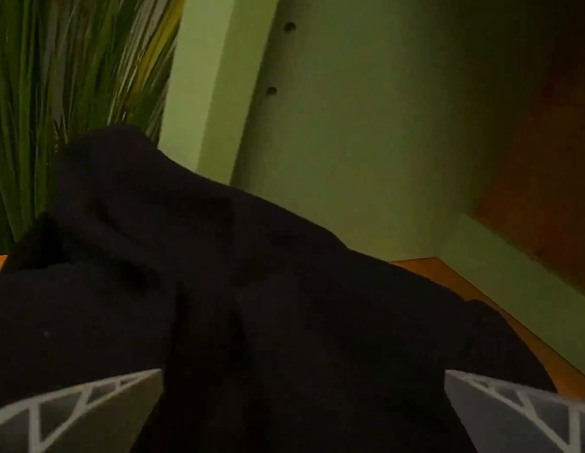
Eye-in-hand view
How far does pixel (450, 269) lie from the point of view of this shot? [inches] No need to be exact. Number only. 16
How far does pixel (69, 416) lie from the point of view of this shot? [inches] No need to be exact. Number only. 3
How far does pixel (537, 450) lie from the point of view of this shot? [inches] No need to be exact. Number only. 3
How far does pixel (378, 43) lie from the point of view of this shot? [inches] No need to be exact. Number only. 10
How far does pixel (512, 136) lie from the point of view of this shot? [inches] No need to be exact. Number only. 15
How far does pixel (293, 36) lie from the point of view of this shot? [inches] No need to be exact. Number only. 8
